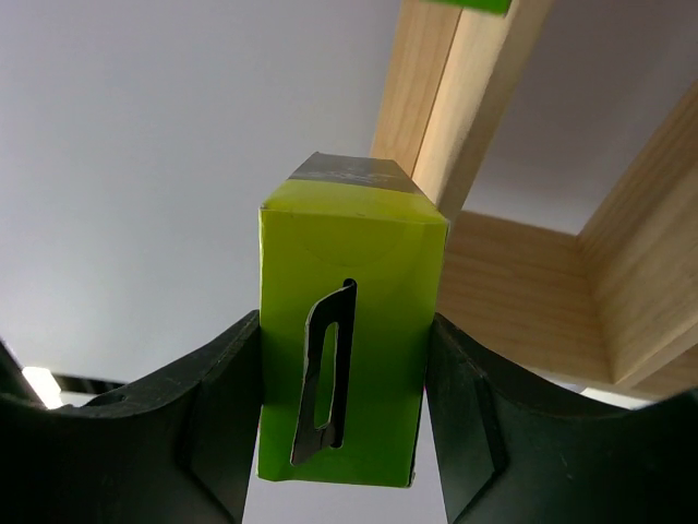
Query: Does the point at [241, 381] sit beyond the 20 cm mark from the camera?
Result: no
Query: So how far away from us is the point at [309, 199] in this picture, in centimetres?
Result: 12.7 cm
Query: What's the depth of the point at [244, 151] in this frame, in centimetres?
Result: 55.9 cm
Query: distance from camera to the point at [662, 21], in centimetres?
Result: 36.7 cm
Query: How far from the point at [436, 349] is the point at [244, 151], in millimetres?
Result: 496 mm
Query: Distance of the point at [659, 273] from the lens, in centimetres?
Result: 36.8 cm
